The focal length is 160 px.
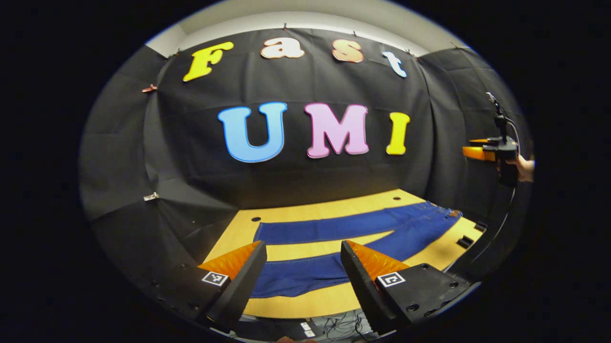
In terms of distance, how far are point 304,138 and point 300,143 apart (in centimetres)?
3.2

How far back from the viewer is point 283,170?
74.8cm

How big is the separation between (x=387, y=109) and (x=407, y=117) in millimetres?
194

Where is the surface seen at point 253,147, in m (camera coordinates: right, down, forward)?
(-0.253, -0.142, 0.669)

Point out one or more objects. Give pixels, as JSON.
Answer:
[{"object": "dark bracket", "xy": [465, 242]}, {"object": "wooden table", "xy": [295, 305]}]

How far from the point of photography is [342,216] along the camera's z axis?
28.45 inches

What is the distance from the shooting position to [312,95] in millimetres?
667

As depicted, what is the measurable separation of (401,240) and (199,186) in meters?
0.966

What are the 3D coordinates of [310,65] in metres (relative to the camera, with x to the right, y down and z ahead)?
(0.009, -0.650, 0.618)

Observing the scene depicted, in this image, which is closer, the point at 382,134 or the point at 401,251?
the point at 401,251

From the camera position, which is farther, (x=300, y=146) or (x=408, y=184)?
(x=408, y=184)

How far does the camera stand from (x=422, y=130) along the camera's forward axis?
35.08 inches

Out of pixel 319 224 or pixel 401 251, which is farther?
pixel 319 224

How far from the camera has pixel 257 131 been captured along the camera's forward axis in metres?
0.656

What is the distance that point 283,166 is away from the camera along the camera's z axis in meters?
0.740

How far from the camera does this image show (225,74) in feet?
1.739

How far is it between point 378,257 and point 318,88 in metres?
0.797

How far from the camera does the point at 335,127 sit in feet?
2.369
